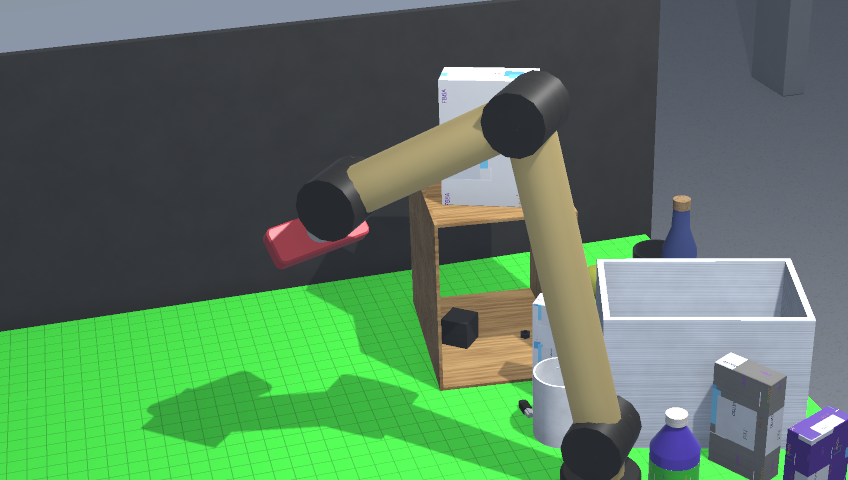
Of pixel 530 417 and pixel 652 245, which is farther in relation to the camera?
pixel 652 245

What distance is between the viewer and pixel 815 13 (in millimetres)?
6275

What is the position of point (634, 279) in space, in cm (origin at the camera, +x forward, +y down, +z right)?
(210.5, 6.2, 33.2)

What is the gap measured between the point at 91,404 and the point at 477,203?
711 mm

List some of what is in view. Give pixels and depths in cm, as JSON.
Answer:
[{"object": "box", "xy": [746, 417], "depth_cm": 189.8}, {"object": "bottle", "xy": [674, 449], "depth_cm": 178.0}]

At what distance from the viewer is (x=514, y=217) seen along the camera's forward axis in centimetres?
206.9

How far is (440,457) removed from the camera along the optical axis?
2.011 metres

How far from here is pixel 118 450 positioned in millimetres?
2059

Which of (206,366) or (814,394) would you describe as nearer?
(206,366)

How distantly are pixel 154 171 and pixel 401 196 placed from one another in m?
0.749

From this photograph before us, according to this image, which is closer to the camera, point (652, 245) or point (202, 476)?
point (202, 476)

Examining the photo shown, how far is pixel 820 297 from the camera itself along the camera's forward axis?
3748mm

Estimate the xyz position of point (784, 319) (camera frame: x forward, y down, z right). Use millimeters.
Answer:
(1908, 114, 515)

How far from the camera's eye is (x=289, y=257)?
187.1 cm

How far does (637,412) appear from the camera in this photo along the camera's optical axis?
1896mm

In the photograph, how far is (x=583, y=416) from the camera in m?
1.840

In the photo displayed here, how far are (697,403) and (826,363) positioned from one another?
1.584 meters

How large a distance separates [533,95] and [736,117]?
140.02 inches
